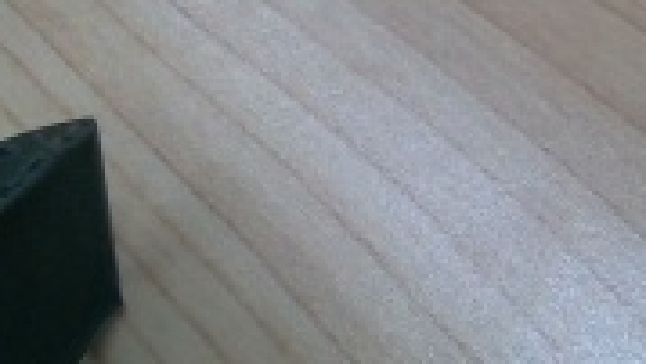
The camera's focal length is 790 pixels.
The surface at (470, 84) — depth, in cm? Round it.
11 cm
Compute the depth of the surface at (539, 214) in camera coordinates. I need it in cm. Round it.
10 cm
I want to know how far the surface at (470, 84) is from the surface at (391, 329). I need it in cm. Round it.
3 cm
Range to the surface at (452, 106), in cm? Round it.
10 cm
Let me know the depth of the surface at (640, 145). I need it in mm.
99 mm
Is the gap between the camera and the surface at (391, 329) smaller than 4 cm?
nope
